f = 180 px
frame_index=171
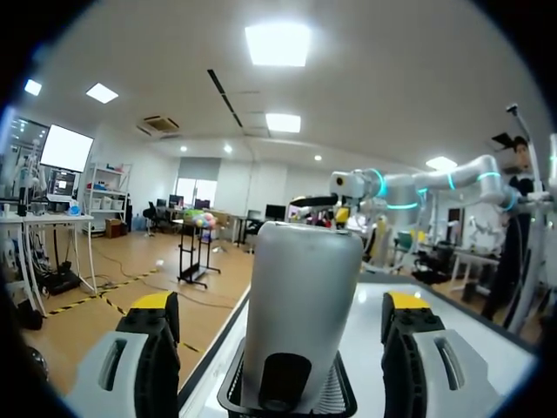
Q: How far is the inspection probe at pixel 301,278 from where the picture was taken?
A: 0.06 m
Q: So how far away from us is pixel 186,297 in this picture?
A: 1.61 m
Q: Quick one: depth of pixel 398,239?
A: 2.26 m
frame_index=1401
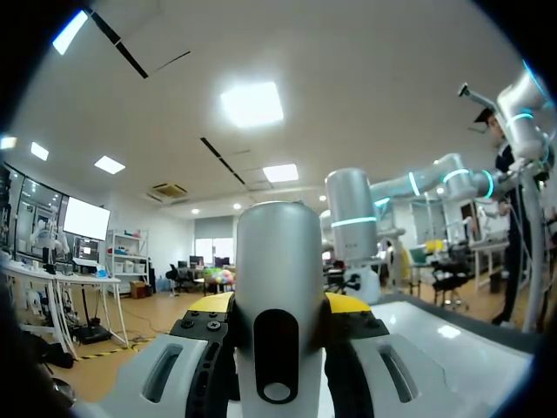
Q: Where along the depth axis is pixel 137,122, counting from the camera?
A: 1.63 m
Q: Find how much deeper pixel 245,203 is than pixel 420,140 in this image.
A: 2.54 m
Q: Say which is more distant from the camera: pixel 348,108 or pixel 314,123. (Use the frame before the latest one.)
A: pixel 314,123
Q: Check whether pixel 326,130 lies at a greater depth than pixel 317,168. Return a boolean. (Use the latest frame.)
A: false
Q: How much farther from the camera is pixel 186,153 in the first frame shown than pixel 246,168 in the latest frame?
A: 1.35 m
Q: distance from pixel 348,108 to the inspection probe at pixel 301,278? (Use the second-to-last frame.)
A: 2.96 m
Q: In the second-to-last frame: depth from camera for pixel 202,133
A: 3.69 m
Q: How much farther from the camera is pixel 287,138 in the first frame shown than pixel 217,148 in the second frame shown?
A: 1.16 m
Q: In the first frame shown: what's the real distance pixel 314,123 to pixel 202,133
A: 2.55 m
